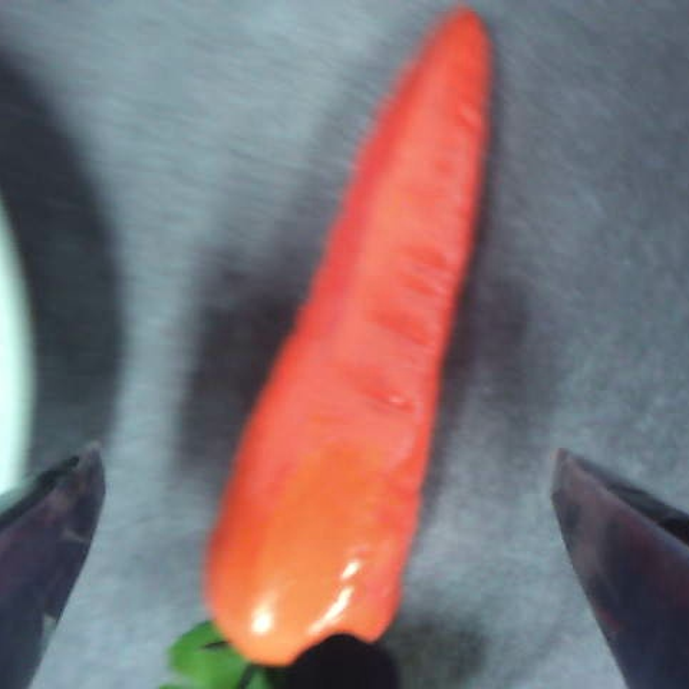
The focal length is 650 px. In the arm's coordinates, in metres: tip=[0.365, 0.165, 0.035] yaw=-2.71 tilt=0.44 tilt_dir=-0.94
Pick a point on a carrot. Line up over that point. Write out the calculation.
Carrot: pixel (356, 404)
Spot straight below the gripper: (330, 467)
Gap right in the image: about 0.006 m
Gap up in the image: about 0.014 m
Image right, in the arm's axes = (cos(yaw), sin(yaw)) = (cos(-2.71), sin(-2.71)) = (-0.908, -0.418)
Image up, in the arm's axes = (-sin(yaw), cos(yaw)) = (0.418, -0.908)
Move = gap right * image right + gap up * image up = 0.006 * (-0.908, -0.418) + 0.014 * (0.418, -0.908) = (0.000, -0.015) m
Target = tip + move = (0.365, 0.165) + (0.000, -0.015) = (0.365, 0.150) m
Distance to move = sqrt(0.000^2 + (-0.015)^2) = 0.015 m
Lined up already (within 0.02 m)? 0.015 < 0.02, so yes
